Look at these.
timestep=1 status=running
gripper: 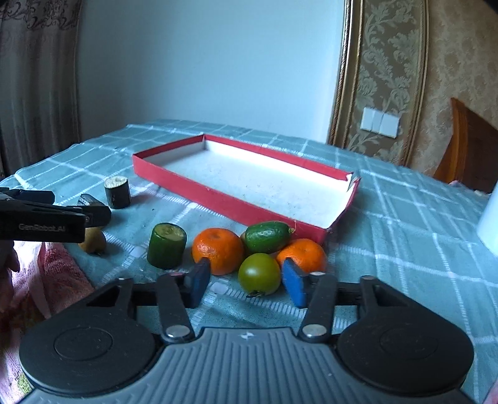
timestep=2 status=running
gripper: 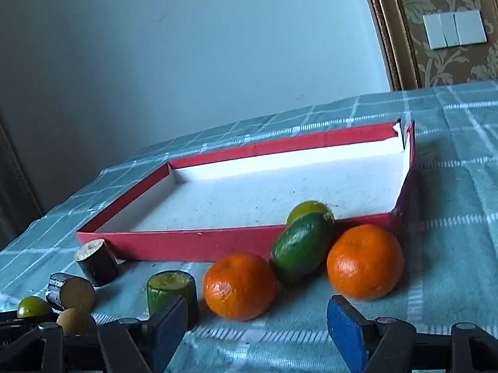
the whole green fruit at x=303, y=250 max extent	5 cm
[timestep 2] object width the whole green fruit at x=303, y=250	3 cm
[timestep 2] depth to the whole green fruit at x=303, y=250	21 cm
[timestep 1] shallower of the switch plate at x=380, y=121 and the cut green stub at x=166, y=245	the cut green stub
